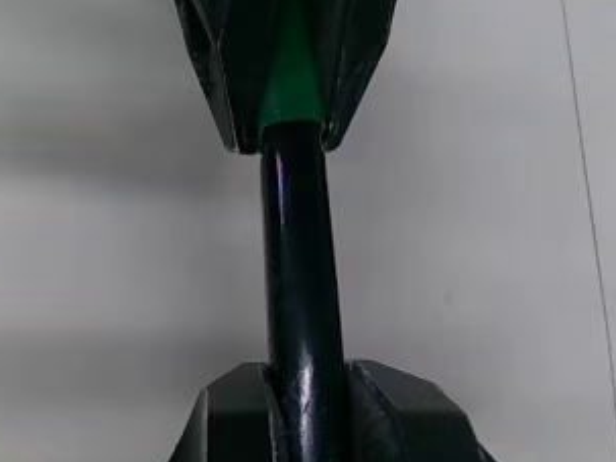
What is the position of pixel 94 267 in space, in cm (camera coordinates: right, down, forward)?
(-4.9, 0.8, 18.1)

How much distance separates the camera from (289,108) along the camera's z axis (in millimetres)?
103

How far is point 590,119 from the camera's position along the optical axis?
300 millimetres

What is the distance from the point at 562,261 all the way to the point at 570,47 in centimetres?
8.1

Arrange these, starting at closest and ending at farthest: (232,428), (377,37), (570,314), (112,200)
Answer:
(232,428)
(377,37)
(112,200)
(570,314)

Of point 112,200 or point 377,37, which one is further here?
point 112,200

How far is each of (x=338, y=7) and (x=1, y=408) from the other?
111 mm

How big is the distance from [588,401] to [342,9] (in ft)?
0.656

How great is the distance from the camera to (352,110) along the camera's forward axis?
107 mm

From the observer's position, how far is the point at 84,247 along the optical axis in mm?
181

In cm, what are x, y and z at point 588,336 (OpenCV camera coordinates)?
(8.9, 3.5, 27.1)

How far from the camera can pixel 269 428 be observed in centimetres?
7.6

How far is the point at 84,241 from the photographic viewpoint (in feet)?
0.596

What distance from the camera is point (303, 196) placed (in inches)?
3.97

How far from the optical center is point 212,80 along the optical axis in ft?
0.346

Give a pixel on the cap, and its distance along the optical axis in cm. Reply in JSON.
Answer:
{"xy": [291, 82], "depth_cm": 10.2}

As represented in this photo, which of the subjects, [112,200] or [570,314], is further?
[570,314]

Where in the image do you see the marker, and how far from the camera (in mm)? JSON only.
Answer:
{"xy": [299, 269], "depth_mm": 97}
